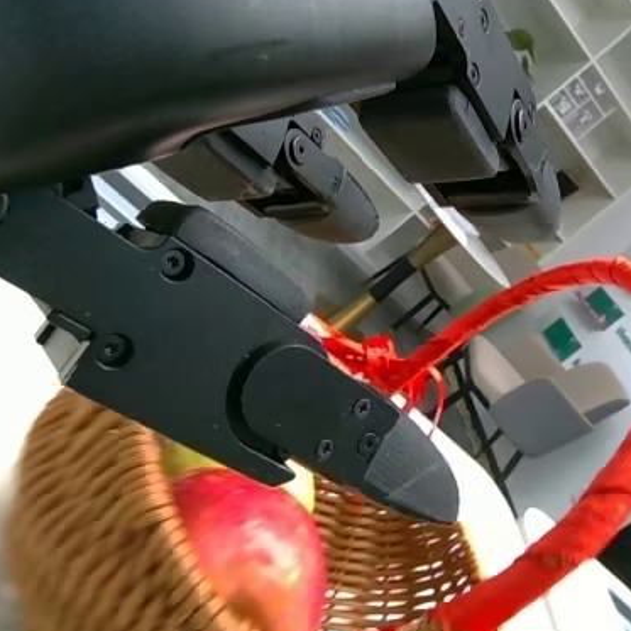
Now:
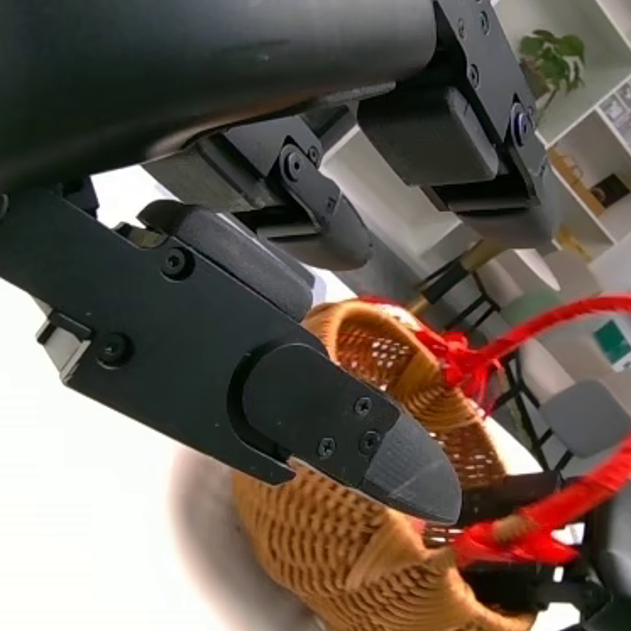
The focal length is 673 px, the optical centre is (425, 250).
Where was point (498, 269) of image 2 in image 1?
[446, 266]
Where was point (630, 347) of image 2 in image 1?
[579, 344]
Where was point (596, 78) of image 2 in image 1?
[545, 73]
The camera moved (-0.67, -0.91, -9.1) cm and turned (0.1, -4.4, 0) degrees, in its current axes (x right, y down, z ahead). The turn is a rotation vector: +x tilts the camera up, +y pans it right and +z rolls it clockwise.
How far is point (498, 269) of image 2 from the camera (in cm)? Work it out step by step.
Match in image 1: (446, 266)
Lens distortion: small
Without the rotation = (446, 266) rotated by (-0.1, 4.4, 0) degrees = (498, 267)
Parallax in y = 267 - 269 = -2 px, too small to triangulate
Depth ≈ 323.9 cm
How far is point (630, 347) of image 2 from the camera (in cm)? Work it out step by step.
Match in image 1: (579, 344)
Lens distortion: small
Without the rotation = (579, 344) rotated by (-0.1, 4.4, 0) degrees = (635, 347)
Parallax in x = 635 - 630 = 5 px, too small to triangulate
Depth ≈ 344.9 cm
